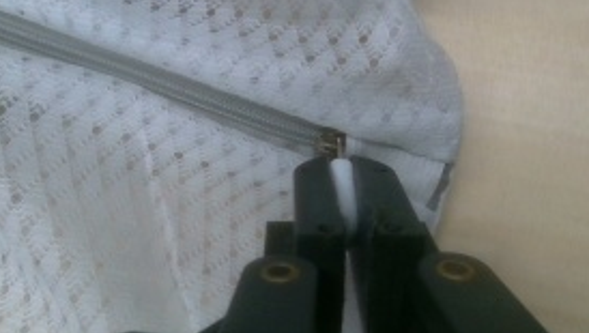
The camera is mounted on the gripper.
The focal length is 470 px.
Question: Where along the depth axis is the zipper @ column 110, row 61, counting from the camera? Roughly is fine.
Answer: It's roughly 13 cm from the lens.

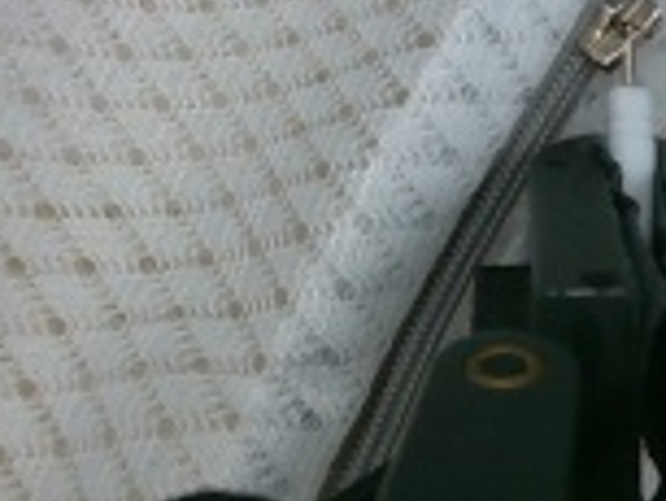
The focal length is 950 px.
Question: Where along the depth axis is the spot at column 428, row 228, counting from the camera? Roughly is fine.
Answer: It's roughly 11 cm from the lens.

